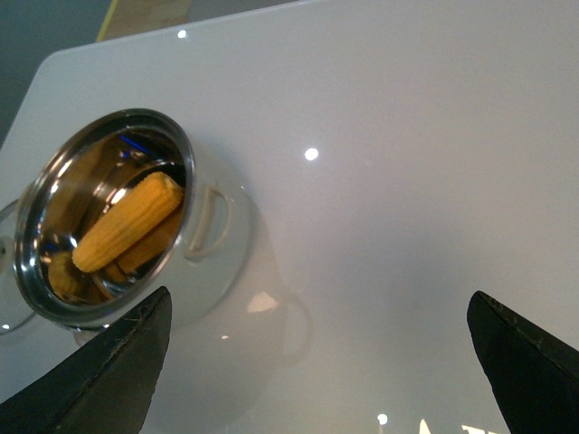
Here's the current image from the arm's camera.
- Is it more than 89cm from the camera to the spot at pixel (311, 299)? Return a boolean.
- false
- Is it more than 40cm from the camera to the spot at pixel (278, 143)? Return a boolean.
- true
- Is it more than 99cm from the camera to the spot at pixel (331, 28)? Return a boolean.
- false
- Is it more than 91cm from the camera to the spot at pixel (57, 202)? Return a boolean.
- false
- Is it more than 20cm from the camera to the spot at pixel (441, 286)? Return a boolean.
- true
